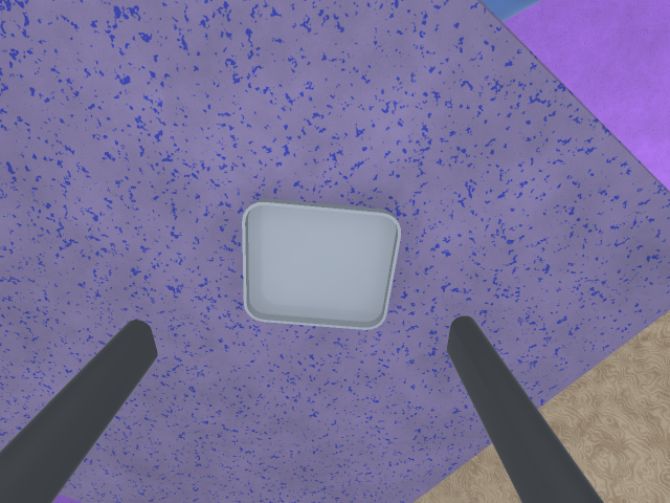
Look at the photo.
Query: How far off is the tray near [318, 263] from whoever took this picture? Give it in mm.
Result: Approximately 252 mm
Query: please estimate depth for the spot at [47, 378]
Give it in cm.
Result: Approximately 30.3 cm
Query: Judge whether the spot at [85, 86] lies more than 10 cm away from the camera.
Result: Yep
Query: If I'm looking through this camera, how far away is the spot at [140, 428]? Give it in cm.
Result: Approximately 32.8 cm
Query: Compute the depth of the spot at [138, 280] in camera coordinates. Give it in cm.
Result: Approximately 26.2 cm
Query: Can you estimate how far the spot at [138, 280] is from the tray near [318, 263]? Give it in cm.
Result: Approximately 14.8 cm
